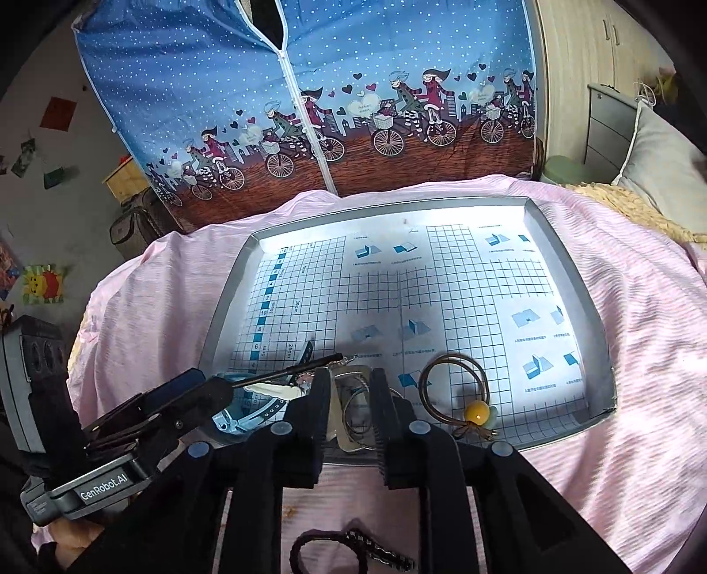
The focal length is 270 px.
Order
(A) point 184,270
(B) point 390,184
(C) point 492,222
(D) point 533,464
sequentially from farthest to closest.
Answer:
(B) point 390,184 → (A) point 184,270 → (C) point 492,222 → (D) point 533,464

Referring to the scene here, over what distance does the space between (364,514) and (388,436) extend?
13.5 cm

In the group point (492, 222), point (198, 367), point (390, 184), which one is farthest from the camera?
point (390, 184)

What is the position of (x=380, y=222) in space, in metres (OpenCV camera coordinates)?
(0.036, -0.098, 0.303)

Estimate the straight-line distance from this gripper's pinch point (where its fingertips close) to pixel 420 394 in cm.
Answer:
9.1

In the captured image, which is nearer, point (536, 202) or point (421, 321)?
point (421, 321)

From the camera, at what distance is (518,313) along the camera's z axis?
210 mm

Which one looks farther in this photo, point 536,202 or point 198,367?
point 536,202

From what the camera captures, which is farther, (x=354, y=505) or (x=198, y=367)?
(x=198, y=367)

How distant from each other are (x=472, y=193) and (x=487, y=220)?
0.113m

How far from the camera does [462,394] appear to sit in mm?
187

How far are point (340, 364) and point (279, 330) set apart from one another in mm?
92

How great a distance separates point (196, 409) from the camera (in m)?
0.120

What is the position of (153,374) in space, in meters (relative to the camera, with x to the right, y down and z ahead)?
(-0.238, 0.081, 0.260)

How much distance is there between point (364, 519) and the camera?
6.00 inches

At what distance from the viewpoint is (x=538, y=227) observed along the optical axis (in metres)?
0.234

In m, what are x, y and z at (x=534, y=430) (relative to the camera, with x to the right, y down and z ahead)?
(0.139, 0.092, 0.154)

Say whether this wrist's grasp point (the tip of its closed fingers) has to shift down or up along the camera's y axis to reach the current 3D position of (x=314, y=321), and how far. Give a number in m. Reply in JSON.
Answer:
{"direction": "up", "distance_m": 0.023}

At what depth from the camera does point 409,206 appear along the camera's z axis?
0.943ft

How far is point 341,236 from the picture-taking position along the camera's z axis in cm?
31.9

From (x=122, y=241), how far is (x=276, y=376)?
1319mm

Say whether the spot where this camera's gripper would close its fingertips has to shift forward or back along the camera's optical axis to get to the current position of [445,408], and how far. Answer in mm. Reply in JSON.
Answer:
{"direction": "forward", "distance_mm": 56}

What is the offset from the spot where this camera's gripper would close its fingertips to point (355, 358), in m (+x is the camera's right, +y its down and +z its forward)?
(0.004, 0.007, 0.099)

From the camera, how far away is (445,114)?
0.627m

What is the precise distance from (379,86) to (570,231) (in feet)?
2.131

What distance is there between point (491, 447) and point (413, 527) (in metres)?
0.135

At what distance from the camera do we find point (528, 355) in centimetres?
18.7
